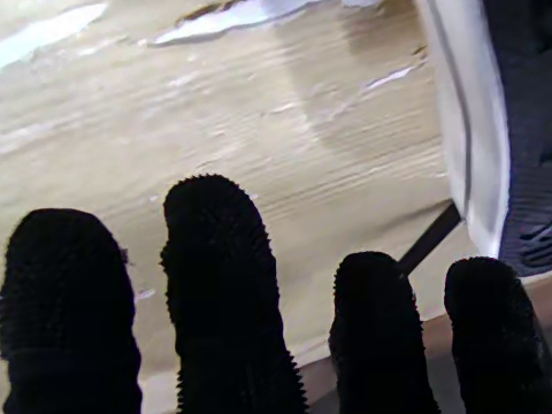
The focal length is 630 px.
[request] The point at (489, 220) — depth (centimeters)? Round it. Tell me briefly.
[reply] 15 cm, roughly.
[request] The point at (537, 117) — depth (centimeters)? Round it. Tell me briefly.
[reply] 11 cm, roughly.
[request] The point at (193, 132) — depth (centimeters)? Round it. Tell me briefly.
[reply] 18 cm, roughly.
[request] The point at (38, 7) — depth (centimeters)? Round it. Tell me briefly.
[reply] 13 cm, roughly.
[request] The point at (53, 315) — depth (centimeters)? Round it. Tell me briefly.
[reply] 10 cm, roughly.
[request] The point at (54, 81) — depth (centimeters)? Round it. Tell me briefly.
[reply] 15 cm, roughly.
[request] How far is the point at (413, 169) from where the picture was taken (centimeters)? Round it. Tell me briefly.
[reply] 24 cm or so.
[request] How far is the point at (54, 81) from the point at (537, 117) (centimeters)? Round it. Tell me briefly.
[reply] The distance is about 10 cm.
